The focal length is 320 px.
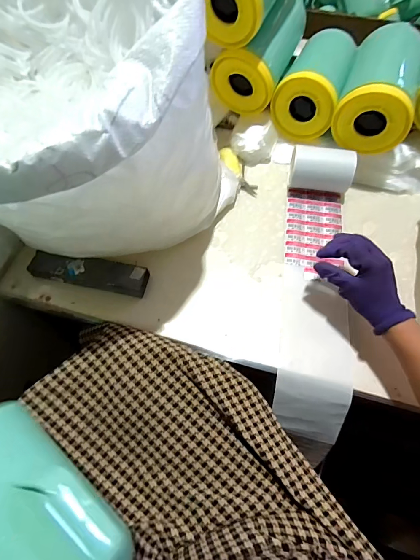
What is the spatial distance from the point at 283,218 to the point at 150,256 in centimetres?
26.6

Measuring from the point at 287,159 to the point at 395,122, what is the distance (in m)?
0.20

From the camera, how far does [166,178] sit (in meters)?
0.38

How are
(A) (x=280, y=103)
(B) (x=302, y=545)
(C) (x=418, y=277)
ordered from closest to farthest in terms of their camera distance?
(B) (x=302, y=545), (C) (x=418, y=277), (A) (x=280, y=103)

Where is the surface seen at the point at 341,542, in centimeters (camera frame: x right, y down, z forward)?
(15.1, 30.1, 36.7)

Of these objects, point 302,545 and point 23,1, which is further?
point 23,1

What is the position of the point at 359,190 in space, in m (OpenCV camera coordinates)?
(0.306, -0.184, 0.657)

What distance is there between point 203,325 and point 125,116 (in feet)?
1.09

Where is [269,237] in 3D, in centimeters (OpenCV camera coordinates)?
(11.1, -7.9, 59.9)

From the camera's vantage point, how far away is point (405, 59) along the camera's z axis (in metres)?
0.59

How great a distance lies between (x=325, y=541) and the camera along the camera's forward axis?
1.198 ft

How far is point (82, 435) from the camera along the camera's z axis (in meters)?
0.43

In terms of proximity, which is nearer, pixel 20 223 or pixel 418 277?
pixel 20 223

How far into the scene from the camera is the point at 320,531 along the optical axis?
0.38 metres

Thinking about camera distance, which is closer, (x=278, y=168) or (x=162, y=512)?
(x=162, y=512)

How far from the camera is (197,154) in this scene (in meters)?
0.42

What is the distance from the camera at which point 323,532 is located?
0.38 meters

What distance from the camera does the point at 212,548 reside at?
1.186ft

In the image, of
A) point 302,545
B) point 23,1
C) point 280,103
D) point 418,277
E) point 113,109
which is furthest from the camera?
point 280,103

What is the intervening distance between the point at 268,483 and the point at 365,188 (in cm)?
57.2

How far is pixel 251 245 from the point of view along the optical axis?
0.59m

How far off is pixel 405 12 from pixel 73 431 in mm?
1817

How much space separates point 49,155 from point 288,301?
40.7cm
